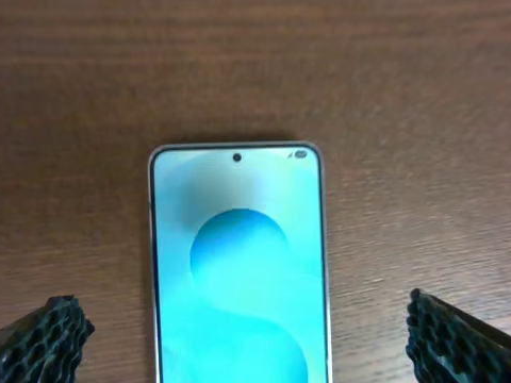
1. if the hand moves 5 inches straight ahead, does it still fall short of the phone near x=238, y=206
A) Yes B) No
B
2. Before grasping the phone, what lateral and vertical alignment move is needed in inches?
Left by 0.1 inches / up by 0.2 inches.
